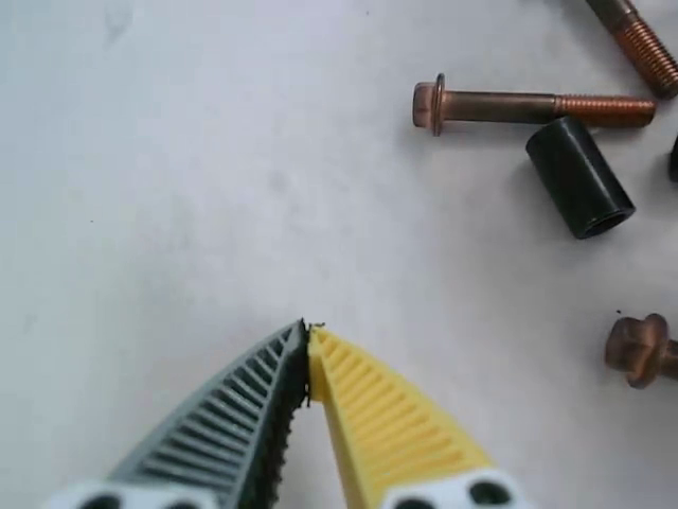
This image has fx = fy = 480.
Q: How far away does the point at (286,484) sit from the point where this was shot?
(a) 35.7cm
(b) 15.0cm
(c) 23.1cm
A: b
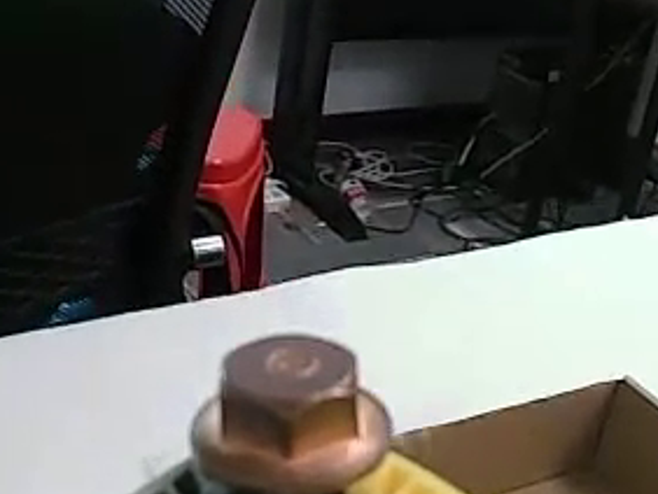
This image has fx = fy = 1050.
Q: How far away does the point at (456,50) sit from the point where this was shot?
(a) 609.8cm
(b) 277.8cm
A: b
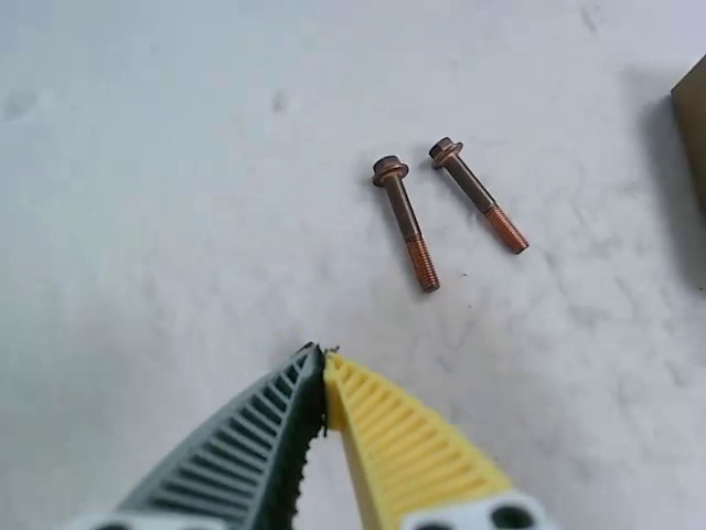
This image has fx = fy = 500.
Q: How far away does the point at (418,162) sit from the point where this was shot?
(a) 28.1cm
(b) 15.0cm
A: a
